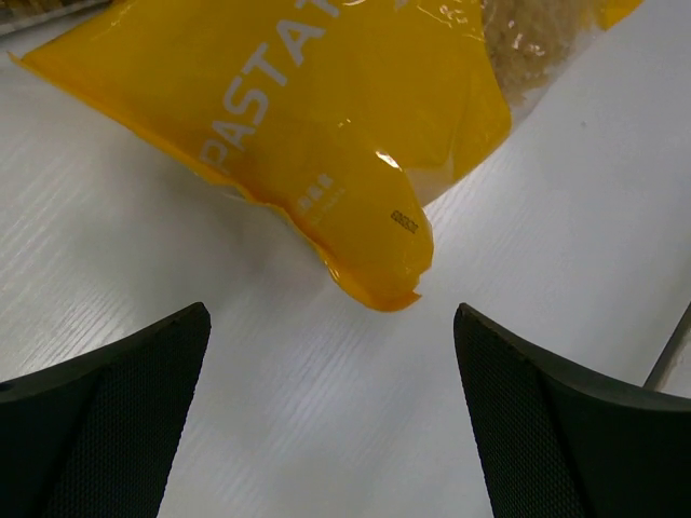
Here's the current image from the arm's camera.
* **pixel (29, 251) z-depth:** 7.0 inches
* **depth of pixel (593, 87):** 11.5 inches
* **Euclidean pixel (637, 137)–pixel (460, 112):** 8.4 inches
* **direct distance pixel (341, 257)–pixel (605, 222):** 9.3 inches
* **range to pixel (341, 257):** 6.8 inches
